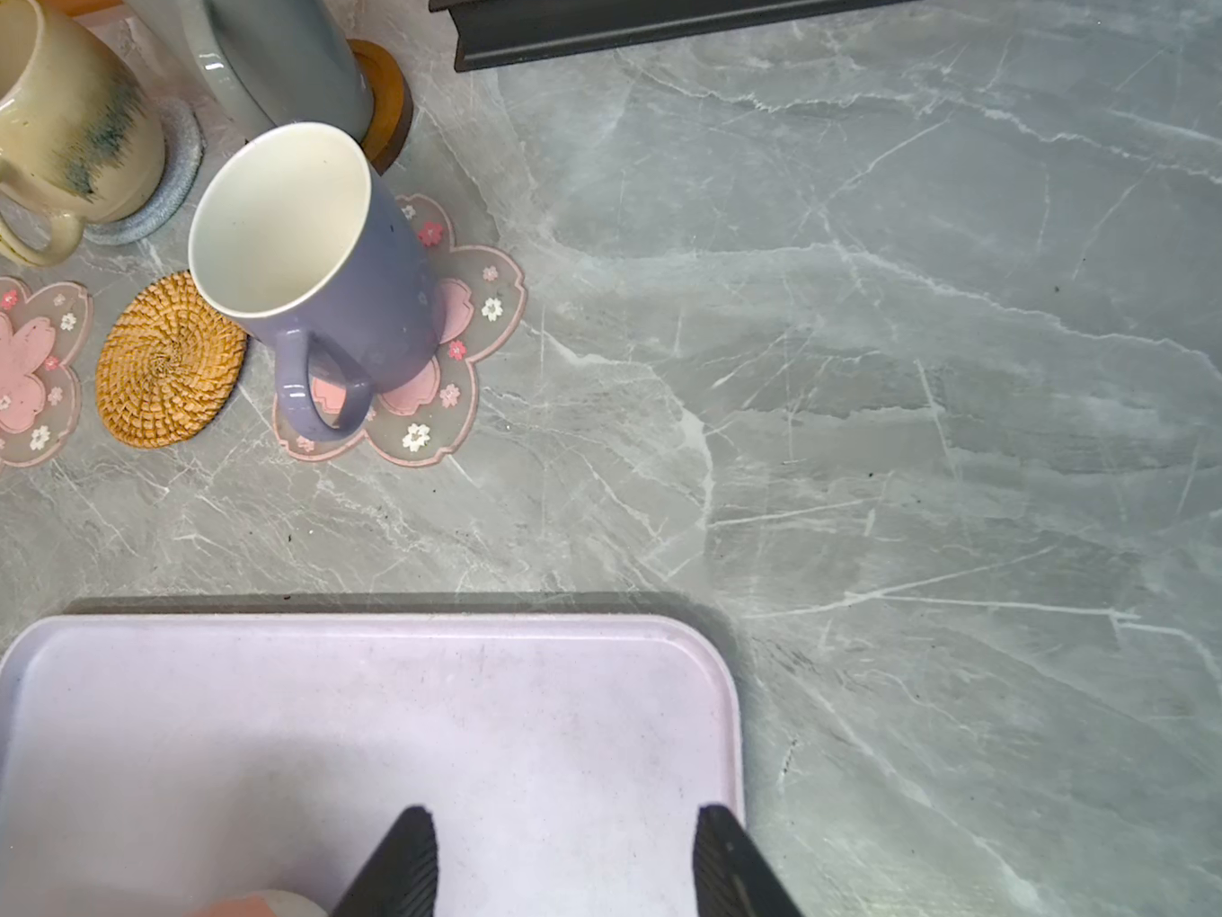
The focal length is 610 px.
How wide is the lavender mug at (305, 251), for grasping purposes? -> About 80 mm.
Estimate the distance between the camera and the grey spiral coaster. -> Approximately 396 mm.
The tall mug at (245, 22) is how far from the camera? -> The depth is 282 mm.
